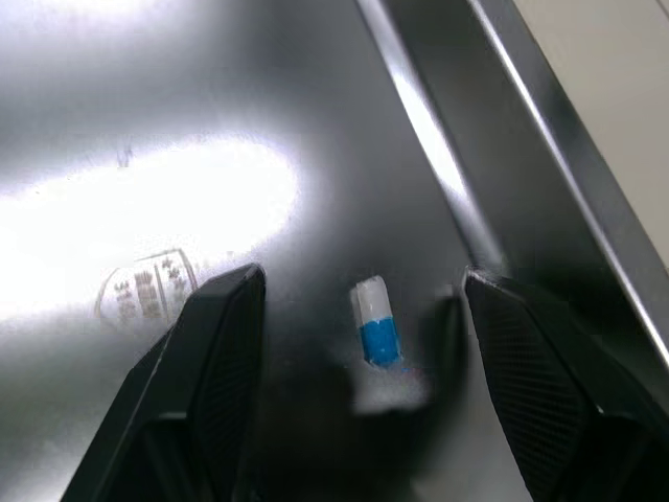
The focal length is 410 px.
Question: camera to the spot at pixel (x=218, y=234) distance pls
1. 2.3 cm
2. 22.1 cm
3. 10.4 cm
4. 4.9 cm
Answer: 3.

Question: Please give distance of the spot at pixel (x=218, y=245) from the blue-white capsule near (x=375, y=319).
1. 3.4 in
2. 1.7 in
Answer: 2.

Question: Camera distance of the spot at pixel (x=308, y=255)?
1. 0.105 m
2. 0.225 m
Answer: 1.

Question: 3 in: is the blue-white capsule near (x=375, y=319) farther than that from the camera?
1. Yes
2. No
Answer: 1.

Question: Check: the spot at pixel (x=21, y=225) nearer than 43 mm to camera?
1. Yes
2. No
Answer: 2.

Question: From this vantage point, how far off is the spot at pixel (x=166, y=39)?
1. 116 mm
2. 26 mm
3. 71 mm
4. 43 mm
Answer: 1.

